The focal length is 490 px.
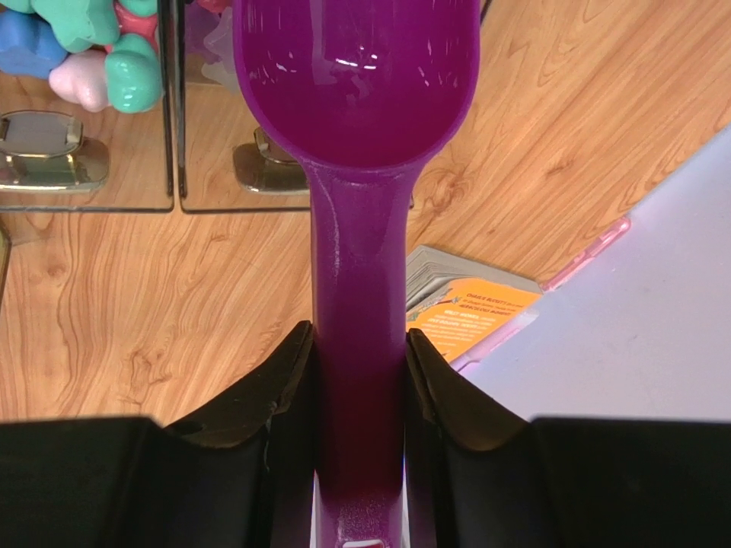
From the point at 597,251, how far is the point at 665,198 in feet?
0.197

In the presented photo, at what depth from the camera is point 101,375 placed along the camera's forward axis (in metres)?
0.339

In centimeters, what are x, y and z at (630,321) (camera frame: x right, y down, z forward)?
(19.7, 3.5, 36.4)

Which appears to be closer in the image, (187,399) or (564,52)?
(564,52)

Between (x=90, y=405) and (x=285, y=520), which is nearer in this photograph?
(x=285, y=520)

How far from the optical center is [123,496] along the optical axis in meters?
0.032

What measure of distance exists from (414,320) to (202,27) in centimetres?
24.2

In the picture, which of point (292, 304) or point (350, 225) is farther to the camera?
point (292, 304)

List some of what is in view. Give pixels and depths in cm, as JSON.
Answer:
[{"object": "purple scoop", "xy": [358, 138], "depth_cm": 9.6}]

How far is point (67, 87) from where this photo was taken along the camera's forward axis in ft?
0.517

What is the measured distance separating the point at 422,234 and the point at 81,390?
26.5 cm

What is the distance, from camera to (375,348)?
0.355ft

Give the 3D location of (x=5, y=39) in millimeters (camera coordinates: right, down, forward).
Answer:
(-107, -70, 144)

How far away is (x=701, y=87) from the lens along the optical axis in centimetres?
26.0

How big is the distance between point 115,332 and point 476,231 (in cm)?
23.6

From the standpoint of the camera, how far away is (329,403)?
11.0 centimetres

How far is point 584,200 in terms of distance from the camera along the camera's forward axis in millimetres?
317

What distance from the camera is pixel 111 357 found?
32.3 cm
